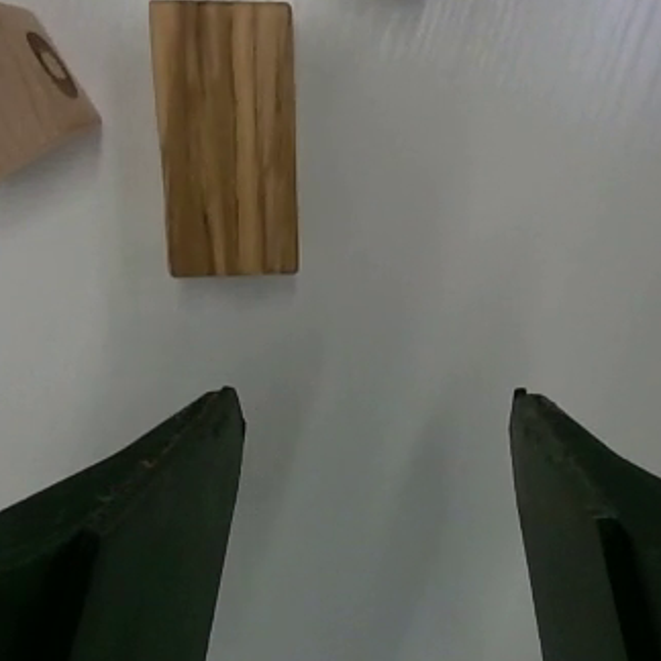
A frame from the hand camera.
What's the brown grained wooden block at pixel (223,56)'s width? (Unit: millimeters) Approximately 29 mm.
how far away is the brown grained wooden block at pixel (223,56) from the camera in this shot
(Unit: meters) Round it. Its depth is about 0.17 m.
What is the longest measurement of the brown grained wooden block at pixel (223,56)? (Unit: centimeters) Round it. I'd guess 6 cm.
